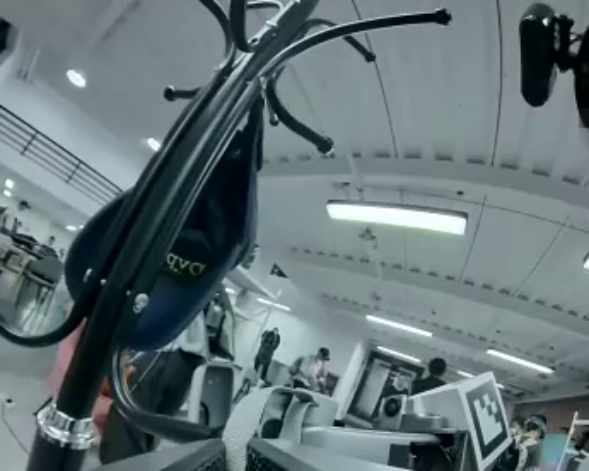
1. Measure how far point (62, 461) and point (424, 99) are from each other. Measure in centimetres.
217.2
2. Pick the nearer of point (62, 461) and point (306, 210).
point (62, 461)
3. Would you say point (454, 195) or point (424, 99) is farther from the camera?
point (454, 195)
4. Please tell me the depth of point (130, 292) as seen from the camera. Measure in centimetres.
15.9
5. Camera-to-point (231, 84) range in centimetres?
25.1
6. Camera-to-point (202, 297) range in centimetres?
20.2
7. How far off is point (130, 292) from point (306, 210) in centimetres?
318.8
